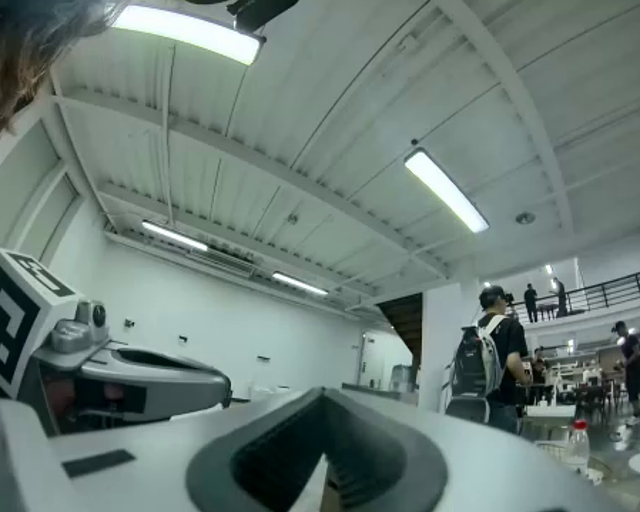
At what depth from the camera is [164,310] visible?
144.04 inches

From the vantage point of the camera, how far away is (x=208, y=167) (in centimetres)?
225.6

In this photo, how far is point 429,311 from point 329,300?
90.22 inches

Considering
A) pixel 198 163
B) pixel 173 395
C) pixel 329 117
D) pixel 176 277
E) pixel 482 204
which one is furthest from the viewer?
pixel 176 277

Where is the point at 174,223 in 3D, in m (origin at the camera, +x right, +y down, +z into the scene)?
(-2.205, -0.545, 2.973)

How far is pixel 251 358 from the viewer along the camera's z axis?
4.105 metres

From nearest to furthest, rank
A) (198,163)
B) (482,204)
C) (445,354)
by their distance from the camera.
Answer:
(482,204), (198,163), (445,354)

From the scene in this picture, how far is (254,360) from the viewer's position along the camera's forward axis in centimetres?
412.6

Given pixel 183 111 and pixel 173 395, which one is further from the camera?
pixel 183 111

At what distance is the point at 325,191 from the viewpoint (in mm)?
2264

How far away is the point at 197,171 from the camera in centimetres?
232.9

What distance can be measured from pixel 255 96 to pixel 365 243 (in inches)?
87.12

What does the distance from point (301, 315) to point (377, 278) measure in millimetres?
2042

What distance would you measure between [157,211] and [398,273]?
3.999 metres

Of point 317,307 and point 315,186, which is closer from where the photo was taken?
point 315,186

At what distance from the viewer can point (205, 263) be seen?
157.69 inches

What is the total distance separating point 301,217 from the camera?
2805 mm

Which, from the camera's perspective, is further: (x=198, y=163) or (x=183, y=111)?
(x=198, y=163)

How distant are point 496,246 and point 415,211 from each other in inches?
53.43

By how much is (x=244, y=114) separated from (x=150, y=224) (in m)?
2.374

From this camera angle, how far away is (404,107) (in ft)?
4.601

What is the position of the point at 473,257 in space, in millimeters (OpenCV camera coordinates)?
(2268, -34, 2758)

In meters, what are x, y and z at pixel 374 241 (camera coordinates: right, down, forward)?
(0.758, -0.210, 2.978)
